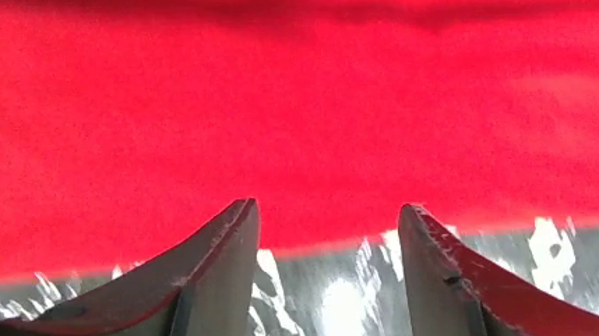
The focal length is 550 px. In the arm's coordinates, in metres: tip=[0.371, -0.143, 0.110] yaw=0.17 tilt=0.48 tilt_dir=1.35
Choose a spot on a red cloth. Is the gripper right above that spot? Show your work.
Red cloth: at (493, 16)
Spot straight below the gripper: (291, 104)
Error right in the picture ≈ 0.082 m
Error up in the picture ≈ 0.036 m
Picture right, in the arm's axes = (cos(yaw), sin(yaw)) = (cos(0.17), sin(0.17)) = (0.986, 0.169)
Picture up, in the arm's axes = (-sin(yaw), cos(yaw)) = (-0.169, 0.986)
Move = error right × picture right + error up × picture up = 0.082 × (0.986, 0.169) + 0.036 × (-0.169, 0.986) = (0.075, 0.049) m
New position = tip + move = (0.371, -0.143) + (0.075, 0.049) = (0.446, -0.094) m
Length of the move = √(0.075² + 0.049²) = 0.090 m
Lined up (within 0.02 m)? 0.090 ≥ 0.02, so no
